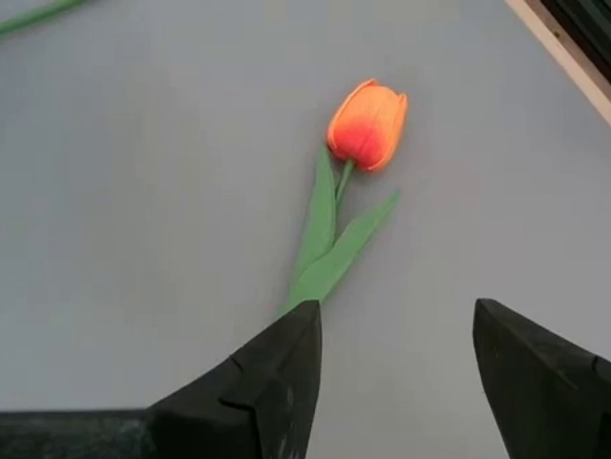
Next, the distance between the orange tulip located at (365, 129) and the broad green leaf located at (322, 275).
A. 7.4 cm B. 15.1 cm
A
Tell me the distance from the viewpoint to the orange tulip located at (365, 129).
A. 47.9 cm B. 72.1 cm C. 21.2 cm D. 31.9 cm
C
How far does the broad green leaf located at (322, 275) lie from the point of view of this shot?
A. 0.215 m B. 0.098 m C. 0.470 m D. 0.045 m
A
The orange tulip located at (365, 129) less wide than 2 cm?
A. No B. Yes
A
